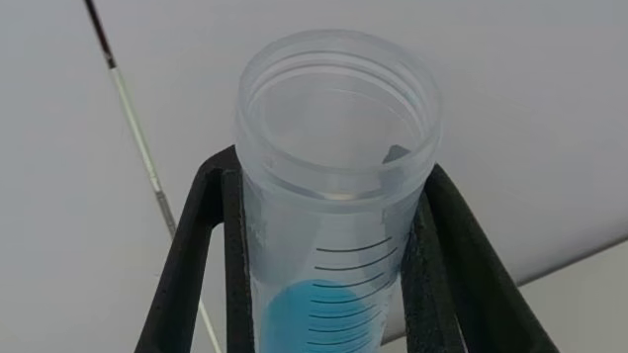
more distant: the point at (344, 2) or the point at (464, 121) - the point at (464, 121)
d(the point at (464, 121), the point at (606, 46)) - 11 cm
how much farther the point at (174, 204) is than the point at (180, 44) - 5 cm
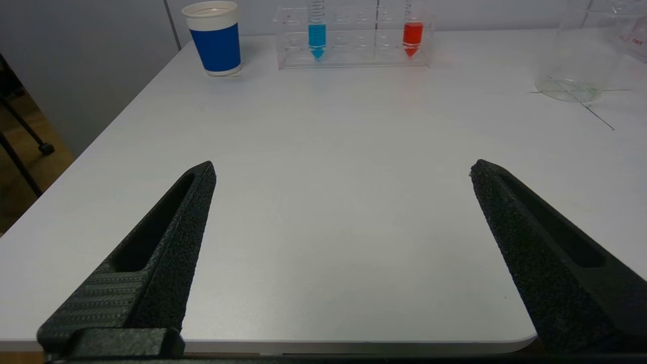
more distant: the point at (281, 321) or the point at (203, 249) - the point at (203, 249)
d(the point at (187, 40), the point at (542, 25)) - 73 cm
how much farther the point at (187, 40) is than the point at (45, 318) - 48 cm
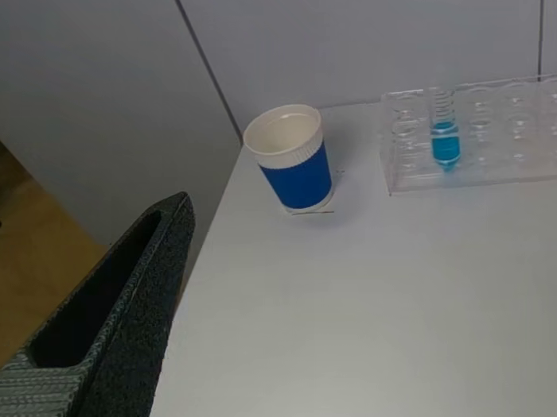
more distant: the point at (31, 407) or the point at (210, 4) - the point at (210, 4)
d(the point at (31, 407), the point at (344, 100)) - 64 cm
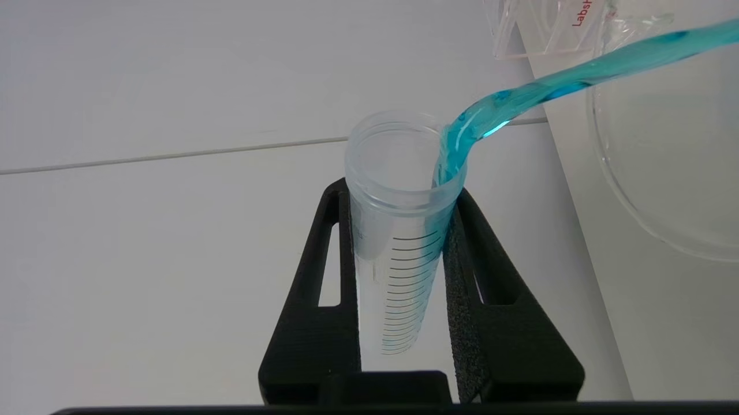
more distant: the point at (302, 390) or the point at (197, 365) - the point at (197, 365)
d(the point at (447, 87), the point at (500, 372)) - 40 cm
